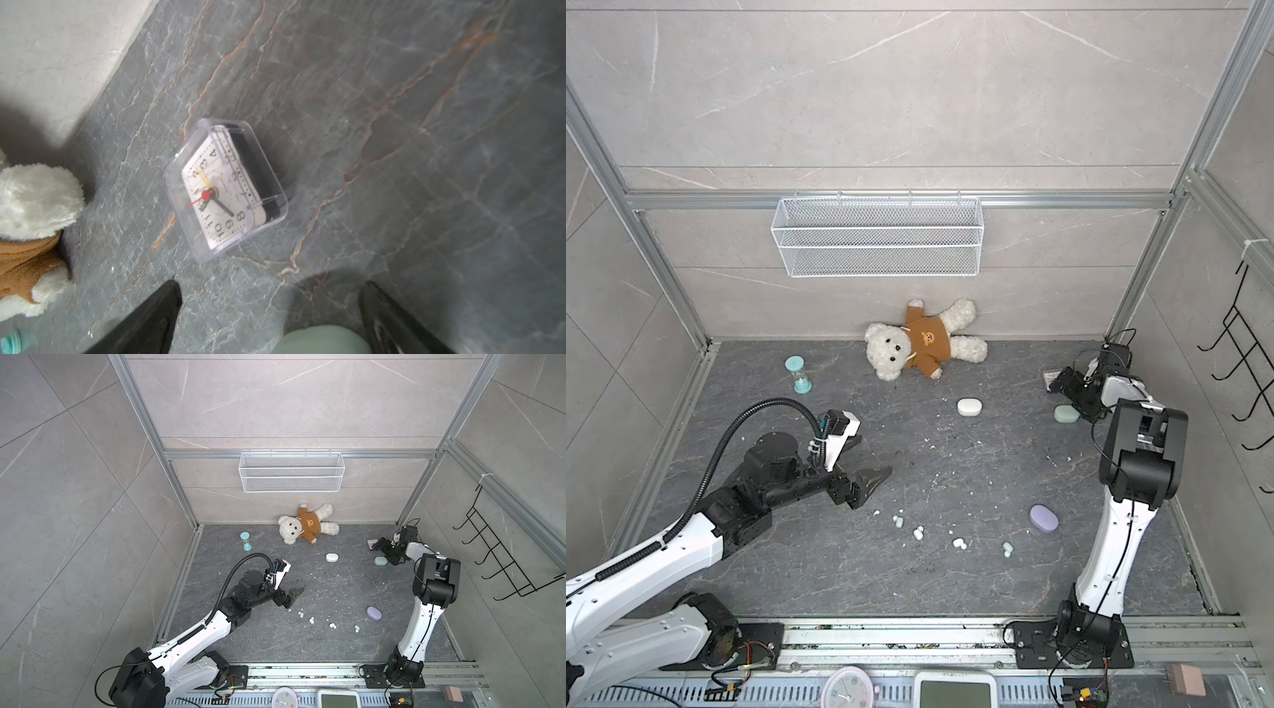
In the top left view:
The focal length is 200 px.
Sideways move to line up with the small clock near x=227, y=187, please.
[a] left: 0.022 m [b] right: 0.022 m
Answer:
[a]
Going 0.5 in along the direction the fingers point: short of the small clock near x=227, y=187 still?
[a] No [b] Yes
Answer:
[b]
